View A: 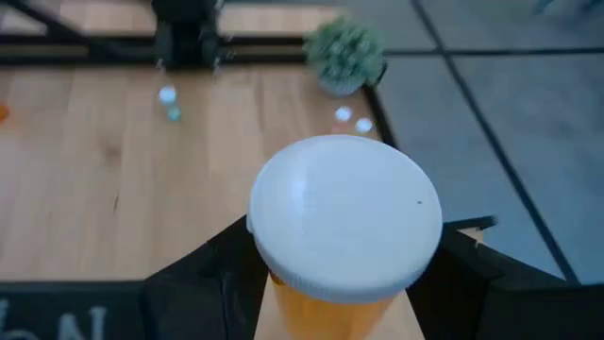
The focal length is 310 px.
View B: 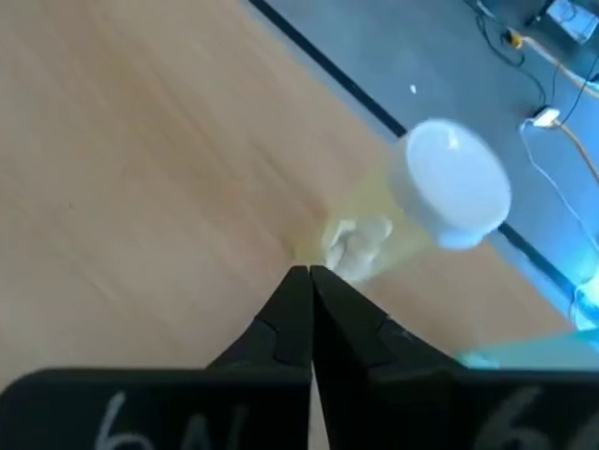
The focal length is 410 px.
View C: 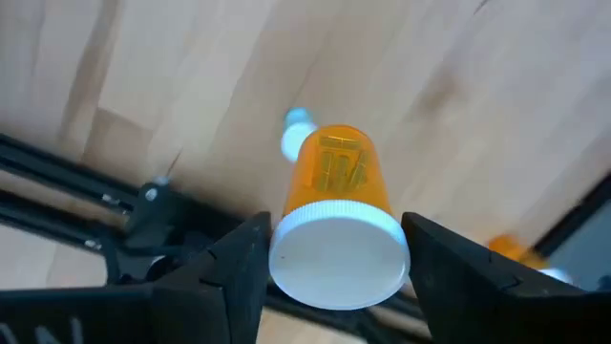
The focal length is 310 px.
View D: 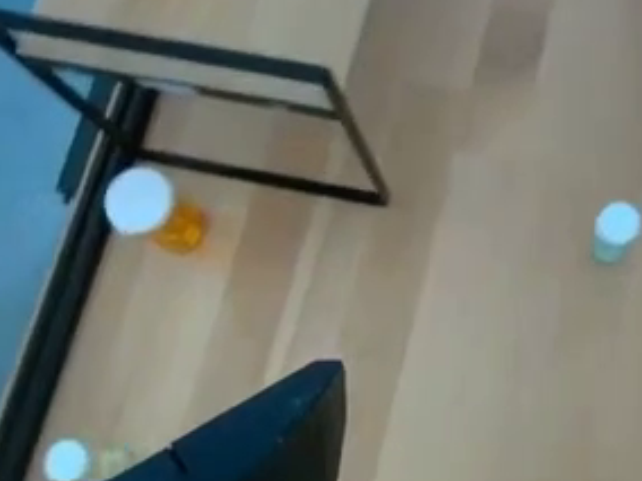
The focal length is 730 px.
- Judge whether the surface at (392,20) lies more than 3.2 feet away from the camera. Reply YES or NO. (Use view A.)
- YES
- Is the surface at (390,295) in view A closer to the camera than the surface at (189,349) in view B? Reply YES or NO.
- YES
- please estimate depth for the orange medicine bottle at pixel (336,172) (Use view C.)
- about 0.4 feet
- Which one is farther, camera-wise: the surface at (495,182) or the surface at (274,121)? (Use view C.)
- the surface at (495,182)
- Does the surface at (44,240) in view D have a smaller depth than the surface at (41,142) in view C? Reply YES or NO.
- NO
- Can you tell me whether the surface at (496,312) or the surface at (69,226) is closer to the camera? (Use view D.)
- the surface at (496,312)
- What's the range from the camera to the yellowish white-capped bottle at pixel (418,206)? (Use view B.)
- about 0.3 feet
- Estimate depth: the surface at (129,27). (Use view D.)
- about 1.5 feet
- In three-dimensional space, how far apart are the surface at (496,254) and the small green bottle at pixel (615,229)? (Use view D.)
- about 0.3 feet
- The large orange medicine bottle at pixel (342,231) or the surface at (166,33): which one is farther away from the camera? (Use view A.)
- the surface at (166,33)
